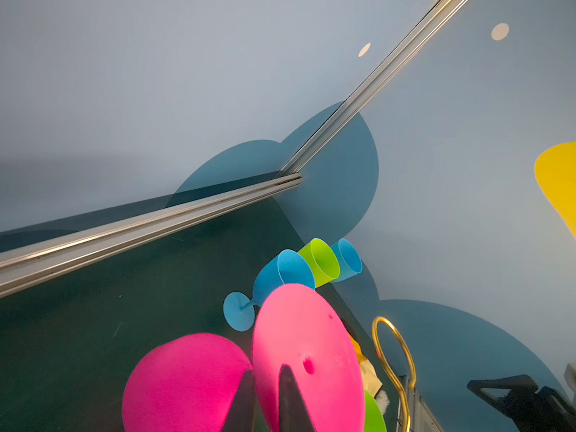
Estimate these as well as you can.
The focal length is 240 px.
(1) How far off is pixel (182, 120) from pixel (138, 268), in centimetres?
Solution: ~22.8 centimetres
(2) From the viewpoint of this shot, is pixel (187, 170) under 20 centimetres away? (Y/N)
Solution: N
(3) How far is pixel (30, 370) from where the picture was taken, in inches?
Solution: ~8.8 inches
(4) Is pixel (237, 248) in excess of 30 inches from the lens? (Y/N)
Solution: N
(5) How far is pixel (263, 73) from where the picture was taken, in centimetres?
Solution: ~33.2 centimetres
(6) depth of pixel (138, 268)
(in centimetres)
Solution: ~36.6 centimetres
